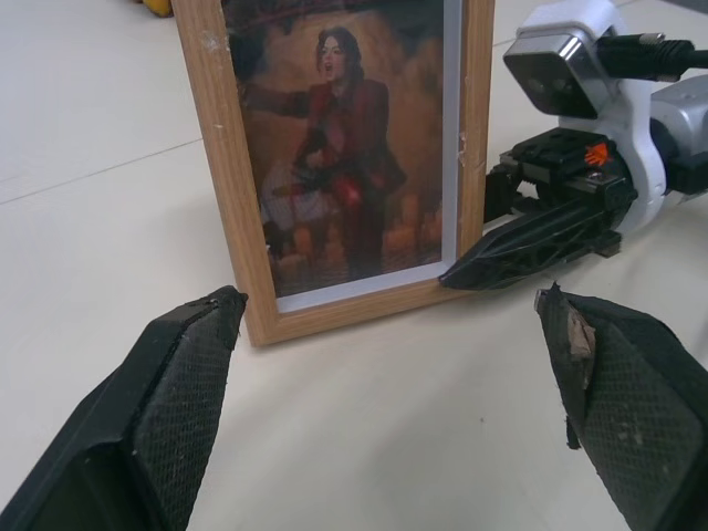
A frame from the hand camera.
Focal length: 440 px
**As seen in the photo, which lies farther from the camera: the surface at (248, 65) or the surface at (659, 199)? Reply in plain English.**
Of the surface at (248, 65) and the surface at (659, 199), the camera is farther from the surface at (659, 199).

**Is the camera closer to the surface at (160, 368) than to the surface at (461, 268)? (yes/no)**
Yes

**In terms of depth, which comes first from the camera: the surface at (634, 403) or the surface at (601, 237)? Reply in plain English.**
Looking at the surface at (634, 403) and the surface at (601, 237), what sits nearer the lens is the surface at (634, 403).

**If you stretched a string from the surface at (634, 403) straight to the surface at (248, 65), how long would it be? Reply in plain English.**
From the surface at (634, 403) to the surface at (248, 65) it is 155 mm.

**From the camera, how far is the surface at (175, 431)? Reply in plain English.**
The surface at (175, 431) sits 68 mm from the camera.

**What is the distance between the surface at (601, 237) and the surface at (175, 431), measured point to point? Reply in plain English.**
The 3D distance between the surface at (601, 237) and the surface at (175, 431) comes to 213 mm.

